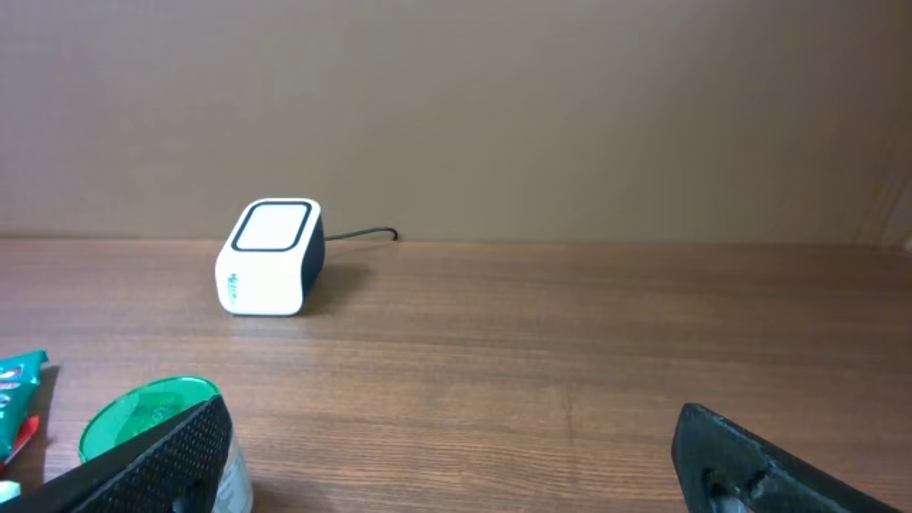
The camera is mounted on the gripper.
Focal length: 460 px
Input: Suppose a grasp at the current spot misses the green-lidded jar. Seen from the camera, which side of the empty grasp is the green-lidded jar on, left or right?
Output: left
Input: Seen from the wrist camera, should the robot steer its gripper left or right to retreat from the green-lidded jar?
Output: right
